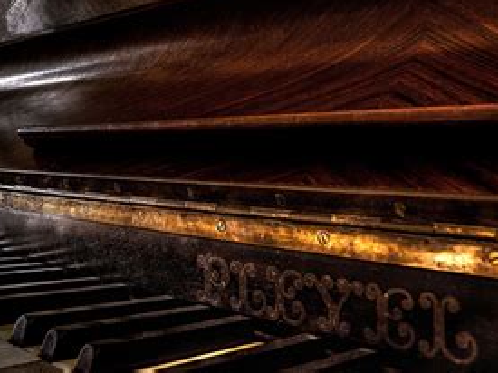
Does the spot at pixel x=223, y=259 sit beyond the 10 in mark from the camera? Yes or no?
Yes

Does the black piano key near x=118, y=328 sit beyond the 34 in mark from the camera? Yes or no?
No

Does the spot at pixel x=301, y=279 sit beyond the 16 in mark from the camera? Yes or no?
Yes

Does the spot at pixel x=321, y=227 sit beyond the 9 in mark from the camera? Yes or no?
Yes

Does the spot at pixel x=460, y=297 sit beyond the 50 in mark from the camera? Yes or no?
No

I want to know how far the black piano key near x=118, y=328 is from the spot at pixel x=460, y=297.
0.166 m

